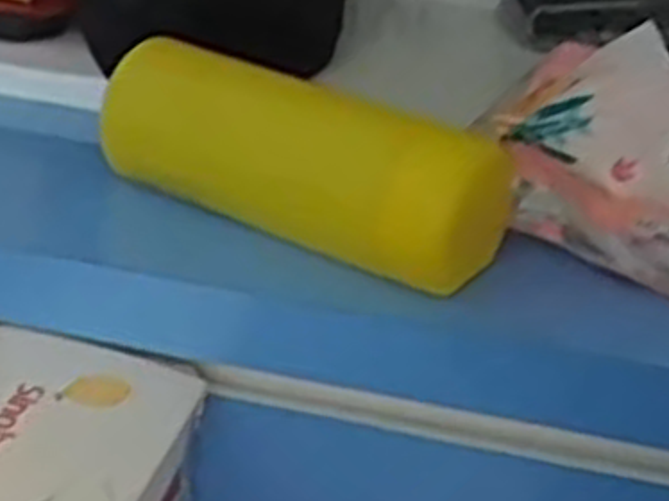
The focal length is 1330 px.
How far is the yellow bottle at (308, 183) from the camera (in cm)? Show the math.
Opposite edges: (103, 97), (507, 230)
True span ≈ 18.1 cm
Span in the image = √((507 - 103)² + (230 - 97)²) = 425 px
Distance = focal length · true span / span in the image = 1330 · 18.1 / 425 = 56.6 cm
